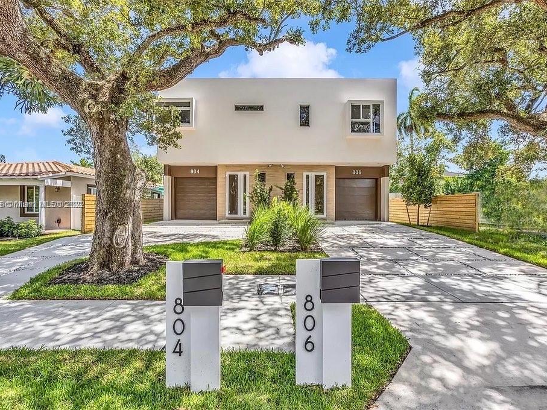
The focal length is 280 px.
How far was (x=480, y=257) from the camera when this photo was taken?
21.9ft

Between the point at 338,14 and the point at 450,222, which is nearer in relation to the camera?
the point at 338,14

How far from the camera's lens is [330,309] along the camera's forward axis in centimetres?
209

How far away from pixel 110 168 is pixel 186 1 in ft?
10.9

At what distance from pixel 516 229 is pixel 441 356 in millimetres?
10781

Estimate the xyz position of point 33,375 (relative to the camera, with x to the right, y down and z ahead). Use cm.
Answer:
(-185, 131, 215)

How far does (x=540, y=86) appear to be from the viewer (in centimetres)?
1014

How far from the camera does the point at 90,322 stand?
123 inches

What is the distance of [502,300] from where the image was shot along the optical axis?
3919mm

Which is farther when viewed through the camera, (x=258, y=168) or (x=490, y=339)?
(x=258, y=168)

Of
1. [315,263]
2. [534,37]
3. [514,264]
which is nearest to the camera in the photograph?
[315,263]

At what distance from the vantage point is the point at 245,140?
14.1m

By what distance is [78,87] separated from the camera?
195 inches

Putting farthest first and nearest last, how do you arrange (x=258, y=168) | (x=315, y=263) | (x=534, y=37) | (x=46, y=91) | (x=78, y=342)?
(x=258, y=168)
(x=46, y=91)
(x=534, y=37)
(x=78, y=342)
(x=315, y=263)

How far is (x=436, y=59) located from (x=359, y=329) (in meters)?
9.87

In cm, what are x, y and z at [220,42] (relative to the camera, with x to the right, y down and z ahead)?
(-116, -354, 616)

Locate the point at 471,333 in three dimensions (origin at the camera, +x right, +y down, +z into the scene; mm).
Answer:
(2032, 1320, 2967)

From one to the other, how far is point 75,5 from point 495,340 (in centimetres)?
889

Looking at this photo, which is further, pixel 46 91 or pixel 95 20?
pixel 46 91

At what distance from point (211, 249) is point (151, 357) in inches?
185

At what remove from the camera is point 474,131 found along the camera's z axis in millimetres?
11366

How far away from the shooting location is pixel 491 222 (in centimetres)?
1440

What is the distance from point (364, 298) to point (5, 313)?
15.0 ft
